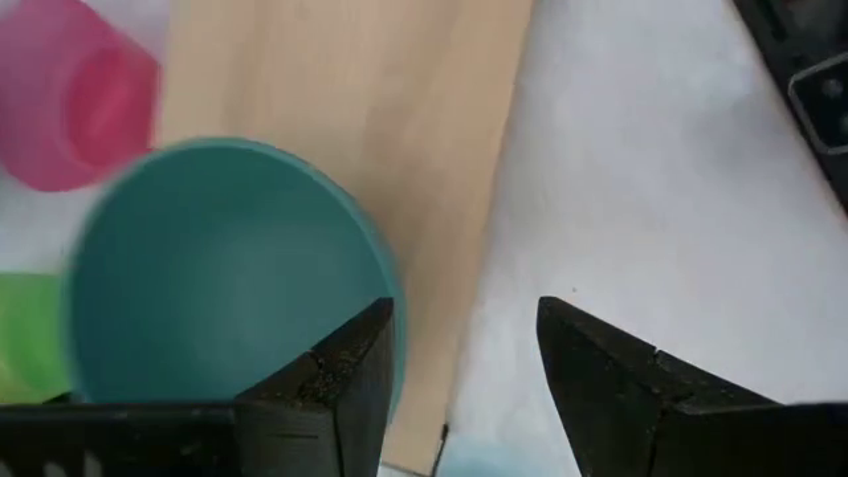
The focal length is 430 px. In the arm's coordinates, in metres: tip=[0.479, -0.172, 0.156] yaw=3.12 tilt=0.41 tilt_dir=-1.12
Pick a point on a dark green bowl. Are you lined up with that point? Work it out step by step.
Dark green bowl: pixel (233, 256)
Going straight down, the gripper lands at: (495, 277)
Gap right in the image ≈ -0.127 m
Gap up in the image ≈ 0.014 m
Image right, in the arm's axes = (cos(yaw), sin(yaw)) = (cos(3.12), sin(3.12)) = (-1.000, 0.022)
Image up, in the arm's axes = (-sin(yaw), cos(yaw)) = (-0.022, -1.000)
Move = gap right × image right + gap up × image up = -0.127 × (-1.000, 0.022) + 0.014 × (-0.022, -1.000) = (0.127, -0.017) m
Goal = tip + move = (0.479, -0.172) + (0.127, -0.017) = (0.606, -0.189) m
Length of the move = √(0.127² + (-0.017)²) = 0.128 m
Lined up (within 0.02 m)? 0.128 ≥ 0.02, so no
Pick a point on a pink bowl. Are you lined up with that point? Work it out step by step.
Pink bowl: pixel (81, 74)
Going straight down, the gripper lands at: (495, 277)
Gap right in the image ≈ -0.275 m
Gap up in the image ≈ 0.138 m
Image right, in the arm's axes = (cos(yaw), sin(yaw)) = (cos(3.12), sin(3.12)) = (-1.000, 0.022)
Image up, in the arm's axes = (-sin(yaw), cos(yaw)) = (-0.022, -1.000)
Move = gap right × image right + gap up × image up = -0.275 × (-1.000, 0.022) + 0.138 × (-0.022, -1.000) = (0.272, -0.144) m
Goal = tip + move = (0.479, -0.172) + (0.272, -0.144) = (0.751, -0.316) m
Length of the move = √(0.272² + (-0.144)²) = 0.308 m
Lined up (within 0.02 m)? 0.308 ≥ 0.02, so no
